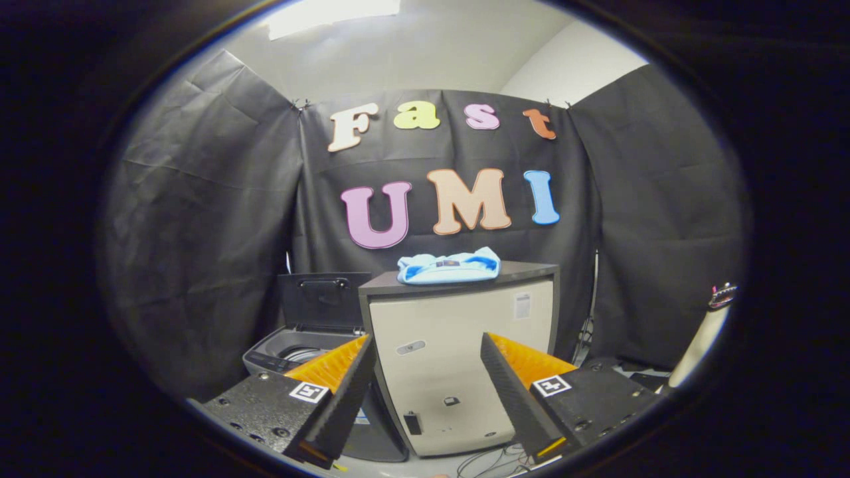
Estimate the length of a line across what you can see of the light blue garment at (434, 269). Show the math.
True size ≈ 17.8 cm
Edges: (399, 273), (500, 262)
Apparent size = √((500 - 399)² + (273 - 262)²) = 102 px
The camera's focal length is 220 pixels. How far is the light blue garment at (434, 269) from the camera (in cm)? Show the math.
Distance from the camera = focal length × true size / apparent size = 220 × 17.8 / 102 = 38.4 cm
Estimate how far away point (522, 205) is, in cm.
87.2
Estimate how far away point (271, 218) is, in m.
0.679
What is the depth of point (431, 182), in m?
0.849
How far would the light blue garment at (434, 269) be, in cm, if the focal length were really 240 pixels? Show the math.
Distance from the camera = focal length × true size / apparent size = 240 × 17.8 / 102 = 41.9 cm
